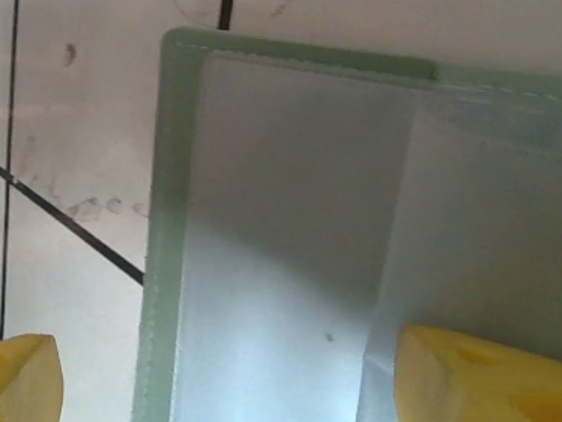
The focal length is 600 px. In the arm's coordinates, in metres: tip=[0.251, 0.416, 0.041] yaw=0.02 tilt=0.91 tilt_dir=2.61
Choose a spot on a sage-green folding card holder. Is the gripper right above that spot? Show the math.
Sage-green folding card holder: pixel (346, 197)
Where the gripper would land: (332, 321)
Offset right in the image: about 0.004 m
Offset up in the image: about 0.024 m
Image right, in the arm's axes = (cos(yaw), sin(yaw)) = (cos(0.02), sin(0.02)) = (1.000, 0.020)
Image up, in the arm's axes = (-sin(yaw), cos(yaw)) = (-0.020, 1.000)
Move = offset right * image right + offset up * image up = 0.004 * (1.000, 0.020) + 0.024 * (-0.020, 1.000) = (0.004, 0.024) m
New position = tip + move = (0.251, 0.416) + (0.004, 0.024) = (0.255, 0.440) m
Length of the move = sqrt(0.004^2 + 0.024^2) = 0.024 m
Lined up (within 0.02 m)? 0.024 >= 0.02, so no
